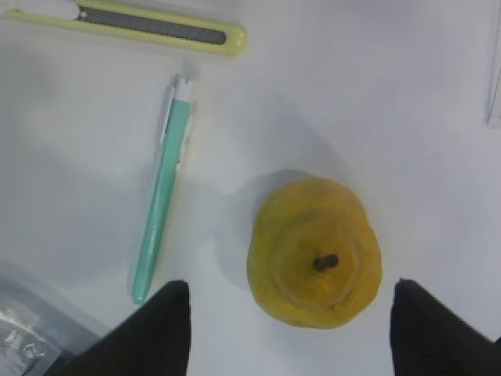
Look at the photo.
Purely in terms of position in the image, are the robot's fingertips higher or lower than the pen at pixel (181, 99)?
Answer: lower
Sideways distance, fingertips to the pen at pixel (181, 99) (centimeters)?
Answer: 5.4 left
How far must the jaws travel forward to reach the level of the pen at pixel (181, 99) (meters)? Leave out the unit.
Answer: 0.119
